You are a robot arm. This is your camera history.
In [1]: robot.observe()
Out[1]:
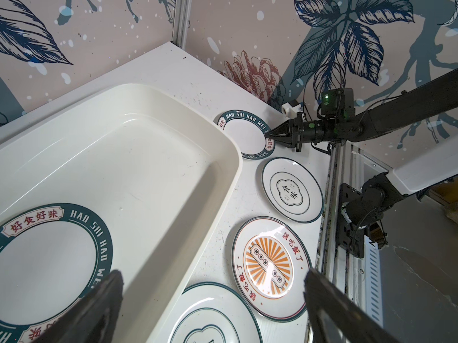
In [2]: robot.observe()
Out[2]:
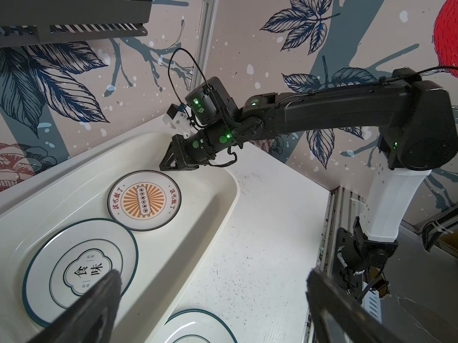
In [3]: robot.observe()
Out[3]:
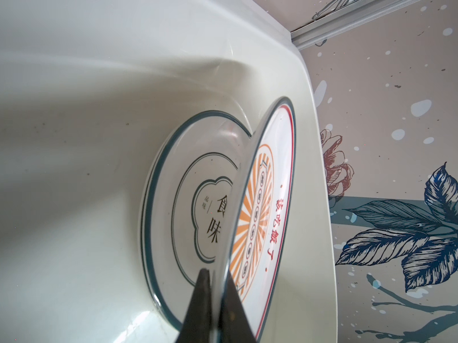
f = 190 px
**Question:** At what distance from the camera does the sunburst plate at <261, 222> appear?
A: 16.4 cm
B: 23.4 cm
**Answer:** A: 16.4 cm

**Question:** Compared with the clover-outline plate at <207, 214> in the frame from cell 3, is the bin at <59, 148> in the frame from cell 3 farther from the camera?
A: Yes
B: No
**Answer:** B: No

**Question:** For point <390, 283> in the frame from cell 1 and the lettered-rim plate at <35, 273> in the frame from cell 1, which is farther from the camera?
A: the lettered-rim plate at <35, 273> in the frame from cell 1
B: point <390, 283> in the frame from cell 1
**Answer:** B: point <390, 283> in the frame from cell 1

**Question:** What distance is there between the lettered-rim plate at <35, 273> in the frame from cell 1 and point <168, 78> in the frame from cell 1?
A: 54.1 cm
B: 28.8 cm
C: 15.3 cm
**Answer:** A: 54.1 cm

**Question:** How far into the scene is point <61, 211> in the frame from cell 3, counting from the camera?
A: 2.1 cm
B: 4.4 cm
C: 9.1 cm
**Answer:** C: 9.1 cm

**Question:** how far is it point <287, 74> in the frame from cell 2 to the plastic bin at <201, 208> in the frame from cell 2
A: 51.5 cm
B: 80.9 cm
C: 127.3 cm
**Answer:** A: 51.5 cm

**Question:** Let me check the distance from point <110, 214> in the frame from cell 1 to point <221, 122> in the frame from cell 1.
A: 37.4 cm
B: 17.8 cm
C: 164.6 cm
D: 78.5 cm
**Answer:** A: 37.4 cm

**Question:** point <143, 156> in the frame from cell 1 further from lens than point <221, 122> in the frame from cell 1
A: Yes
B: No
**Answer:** B: No

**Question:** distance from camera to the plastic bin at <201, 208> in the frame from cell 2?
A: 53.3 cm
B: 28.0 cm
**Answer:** A: 53.3 cm

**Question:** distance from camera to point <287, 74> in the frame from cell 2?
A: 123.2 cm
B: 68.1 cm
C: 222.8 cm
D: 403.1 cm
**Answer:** B: 68.1 cm

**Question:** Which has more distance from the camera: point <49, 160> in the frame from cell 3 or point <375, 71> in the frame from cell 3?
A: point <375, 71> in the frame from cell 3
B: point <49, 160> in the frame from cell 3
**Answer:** A: point <375, 71> in the frame from cell 3

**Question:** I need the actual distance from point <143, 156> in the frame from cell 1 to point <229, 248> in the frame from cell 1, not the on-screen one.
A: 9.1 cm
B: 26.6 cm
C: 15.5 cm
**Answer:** B: 26.6 cm

